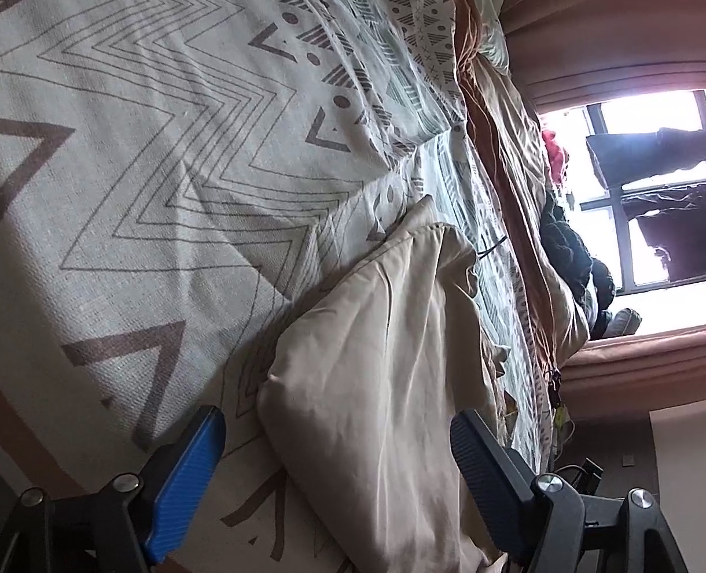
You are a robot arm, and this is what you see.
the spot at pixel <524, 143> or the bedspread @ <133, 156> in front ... the bedspread @ <133, 156>
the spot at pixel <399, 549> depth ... 15 cm
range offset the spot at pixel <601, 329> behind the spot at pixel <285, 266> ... 151 cm
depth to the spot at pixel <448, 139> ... 55 cm
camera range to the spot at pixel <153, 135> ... 11 cm
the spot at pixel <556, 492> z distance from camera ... 6 cm
